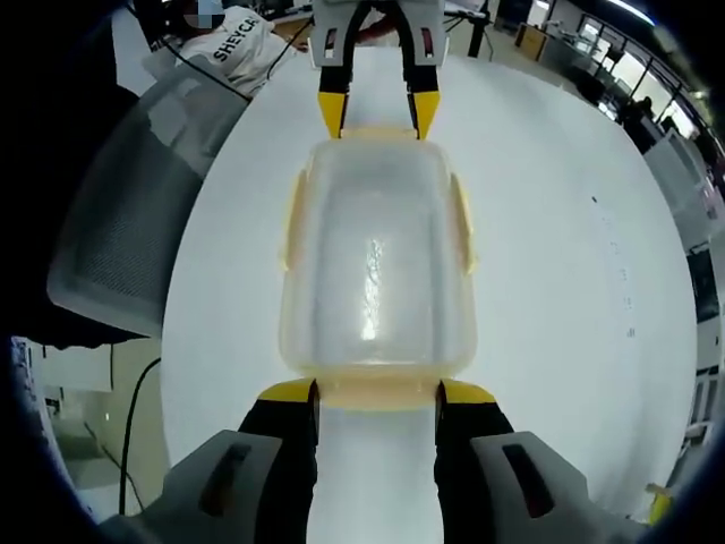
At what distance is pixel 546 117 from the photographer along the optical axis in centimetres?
30.6

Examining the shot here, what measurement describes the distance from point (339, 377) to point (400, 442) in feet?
0.354

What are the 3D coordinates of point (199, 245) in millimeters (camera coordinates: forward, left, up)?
(229, 200, 37)

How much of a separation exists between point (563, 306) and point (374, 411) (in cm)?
21.5

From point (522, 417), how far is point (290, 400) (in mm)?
206

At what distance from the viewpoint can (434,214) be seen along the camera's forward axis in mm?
210

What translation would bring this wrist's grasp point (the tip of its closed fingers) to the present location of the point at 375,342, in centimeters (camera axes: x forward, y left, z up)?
(4.5, 0.8, 0.7)

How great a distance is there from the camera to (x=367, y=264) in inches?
7.66

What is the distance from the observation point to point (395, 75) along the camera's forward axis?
33.2 centimetres

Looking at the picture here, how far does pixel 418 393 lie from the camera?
10.9 cm

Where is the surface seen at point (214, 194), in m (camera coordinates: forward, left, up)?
(0.252, 0.203, 0.107)

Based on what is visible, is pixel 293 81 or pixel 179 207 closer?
pixel 179 207

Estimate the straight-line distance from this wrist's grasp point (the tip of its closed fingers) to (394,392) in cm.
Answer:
1.7

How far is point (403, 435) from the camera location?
0.165 m

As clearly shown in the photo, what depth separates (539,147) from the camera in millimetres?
268

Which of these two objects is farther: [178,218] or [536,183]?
[178,218]

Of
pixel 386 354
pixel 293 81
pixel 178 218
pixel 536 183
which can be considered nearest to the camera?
pixel 386 354

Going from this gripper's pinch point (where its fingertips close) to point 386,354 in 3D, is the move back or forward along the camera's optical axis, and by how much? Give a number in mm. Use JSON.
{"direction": "forward", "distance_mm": 42}

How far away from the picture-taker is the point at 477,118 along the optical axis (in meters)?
0.285

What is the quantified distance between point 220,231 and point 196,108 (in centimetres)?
27.1

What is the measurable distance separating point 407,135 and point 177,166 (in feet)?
1.202

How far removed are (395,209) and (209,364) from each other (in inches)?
9.30

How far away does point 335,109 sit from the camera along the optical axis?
14.7cm

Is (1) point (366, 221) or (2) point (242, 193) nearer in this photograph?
(1) point (366, 221)

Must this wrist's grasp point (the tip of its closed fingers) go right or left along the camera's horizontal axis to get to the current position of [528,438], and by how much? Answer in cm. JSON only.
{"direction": "right", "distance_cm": 3.7}

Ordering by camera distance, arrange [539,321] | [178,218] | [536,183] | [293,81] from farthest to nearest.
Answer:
1. [293,81]
2. [178,218]
3. [536,183]
4. [539,321]

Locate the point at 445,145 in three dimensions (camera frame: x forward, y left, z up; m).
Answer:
(0.260, -0.093, 0.164)
